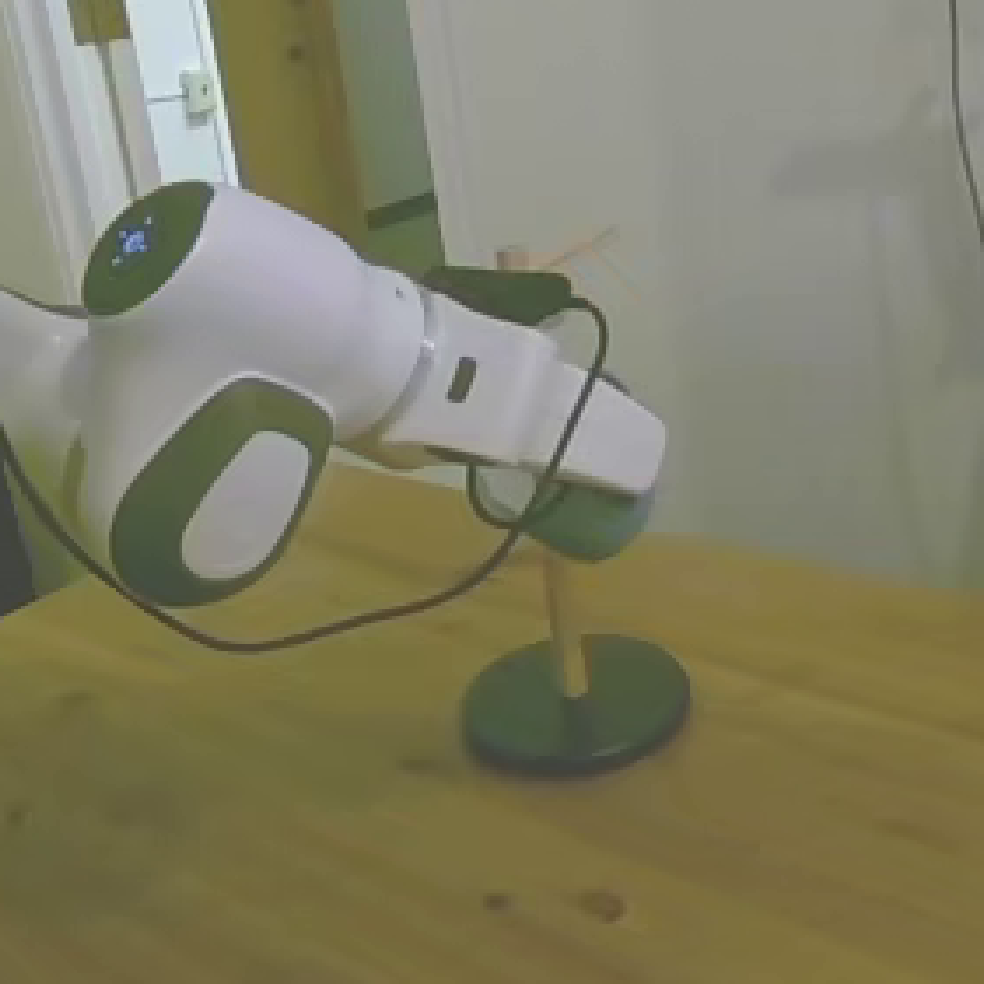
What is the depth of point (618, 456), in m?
0.638
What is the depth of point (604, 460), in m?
0.632
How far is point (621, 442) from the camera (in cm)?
63.9
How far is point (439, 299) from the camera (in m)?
0.646
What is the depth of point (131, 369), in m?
0.555
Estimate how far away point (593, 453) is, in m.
0.629
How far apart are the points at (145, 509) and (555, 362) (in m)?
0.190
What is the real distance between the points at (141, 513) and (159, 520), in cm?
0.8
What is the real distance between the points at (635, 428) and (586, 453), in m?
0.032
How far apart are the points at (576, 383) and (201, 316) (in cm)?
17.5
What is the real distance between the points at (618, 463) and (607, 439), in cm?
1.4
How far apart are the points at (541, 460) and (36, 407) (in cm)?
23.3
